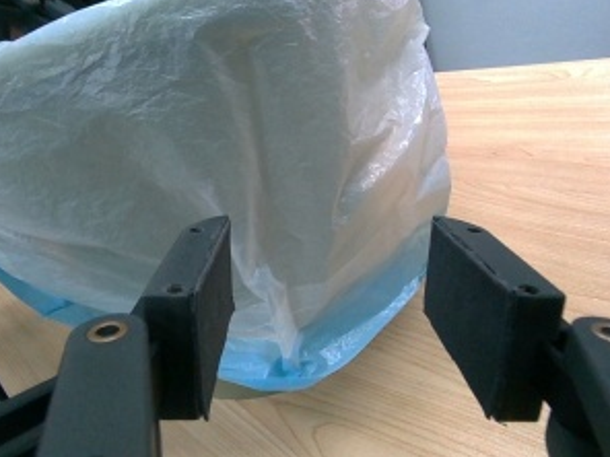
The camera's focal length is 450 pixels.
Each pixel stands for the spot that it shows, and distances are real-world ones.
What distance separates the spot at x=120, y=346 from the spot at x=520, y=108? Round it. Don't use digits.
forty-seven centimetres

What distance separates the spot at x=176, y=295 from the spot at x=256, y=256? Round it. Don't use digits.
ten centimetres

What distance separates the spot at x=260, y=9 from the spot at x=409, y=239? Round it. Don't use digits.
fourteen centimetres

